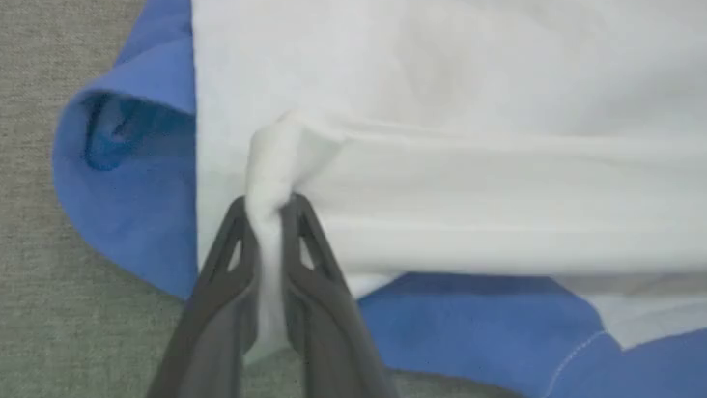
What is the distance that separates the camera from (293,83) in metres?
0.149

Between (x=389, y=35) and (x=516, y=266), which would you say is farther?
(x=389, y=35)

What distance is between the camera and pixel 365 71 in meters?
0.162

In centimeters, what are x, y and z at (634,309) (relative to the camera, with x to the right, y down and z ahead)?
(8.5, 3.4, 16.6)

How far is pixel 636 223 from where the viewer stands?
0.165 m

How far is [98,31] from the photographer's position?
14.8cm

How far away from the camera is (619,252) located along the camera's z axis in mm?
157

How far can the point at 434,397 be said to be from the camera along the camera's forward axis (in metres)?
0.135

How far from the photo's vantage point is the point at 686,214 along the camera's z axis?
17.4 centimetres

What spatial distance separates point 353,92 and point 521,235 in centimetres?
6.5

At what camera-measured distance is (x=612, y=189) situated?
0.552ft

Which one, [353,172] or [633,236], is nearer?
[353,172]

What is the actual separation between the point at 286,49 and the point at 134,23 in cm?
5.6

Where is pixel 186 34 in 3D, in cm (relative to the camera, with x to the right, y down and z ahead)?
(-5.4, -5.4, 14.5)

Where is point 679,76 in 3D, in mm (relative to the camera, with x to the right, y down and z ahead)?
(127, -49, 211)

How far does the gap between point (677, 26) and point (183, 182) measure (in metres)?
0.224

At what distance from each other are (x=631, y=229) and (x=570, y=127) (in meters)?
0.039

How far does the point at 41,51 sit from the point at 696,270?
22.0cm

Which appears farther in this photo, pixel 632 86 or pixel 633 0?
pixel 633 0

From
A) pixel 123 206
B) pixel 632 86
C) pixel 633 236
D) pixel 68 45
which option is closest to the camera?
pixel 123 206

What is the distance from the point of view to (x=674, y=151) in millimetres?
187

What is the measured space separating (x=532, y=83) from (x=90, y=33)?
0.157 m

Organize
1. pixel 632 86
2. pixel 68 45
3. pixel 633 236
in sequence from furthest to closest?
pixel 632 86
pixel 633 236
pixel 68 45
